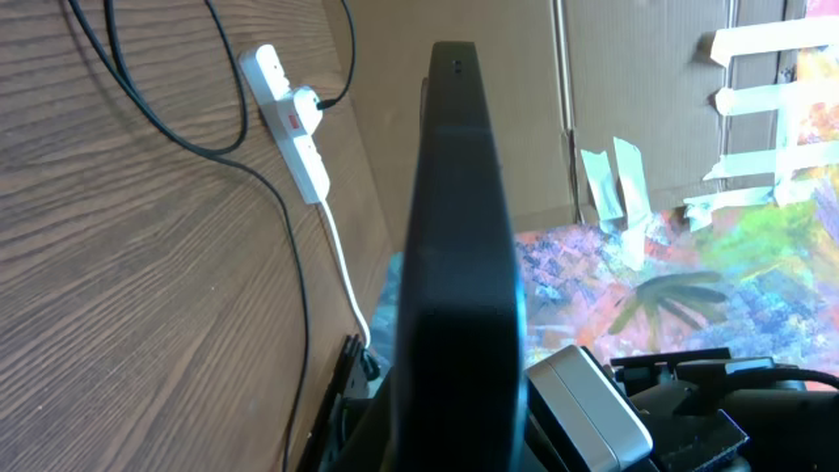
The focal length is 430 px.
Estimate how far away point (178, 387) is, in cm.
32.0
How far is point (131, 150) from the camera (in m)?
0.315
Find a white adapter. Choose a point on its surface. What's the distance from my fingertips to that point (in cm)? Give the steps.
Where the fingertips would meet: pixel (416, 387), depth ≈ 9.5 cm
White adapter: pixel (292, 116), depth ≈ 50.7 cm
Forward = object depth - fingertip depth = 50.7 - 9.5 = 41.2 cm
Right of the fingertips ≈ -15.1 cm
Down from the fingertips ≈ -17.8 cm
Distance = √(forward² + right² + down²) = √(41.2² + (-15.1)² + (-17.8)²) = 47.4 cm
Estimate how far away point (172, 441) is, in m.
0.306
